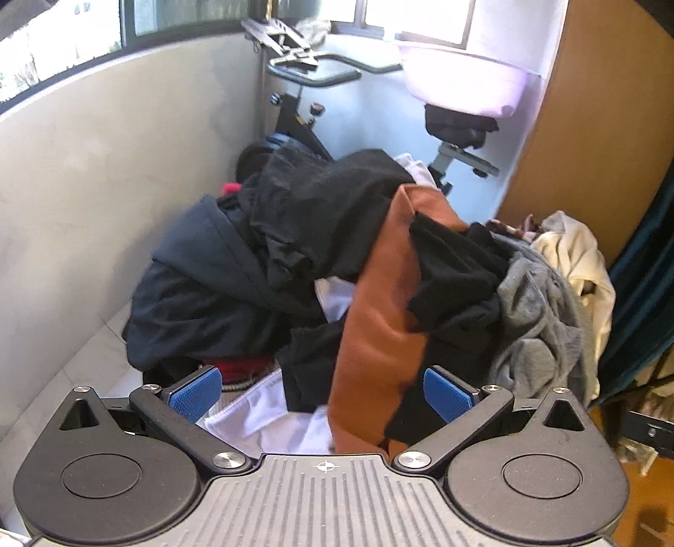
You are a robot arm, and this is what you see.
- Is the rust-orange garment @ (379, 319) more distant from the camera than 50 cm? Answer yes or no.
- No
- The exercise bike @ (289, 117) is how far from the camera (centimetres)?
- 101.7 cm
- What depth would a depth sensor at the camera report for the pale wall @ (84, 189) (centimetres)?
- 77.4 cm
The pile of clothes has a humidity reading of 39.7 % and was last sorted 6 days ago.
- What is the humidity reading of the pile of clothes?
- The humidity reading of the pile of clothes is 39.7 %.
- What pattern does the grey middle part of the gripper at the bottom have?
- Parallel raised ridges
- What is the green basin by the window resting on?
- The basin is pale pink, not green; it's on the exercise bike.
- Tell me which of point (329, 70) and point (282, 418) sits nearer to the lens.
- Point (282, 418)
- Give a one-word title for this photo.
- Laundry
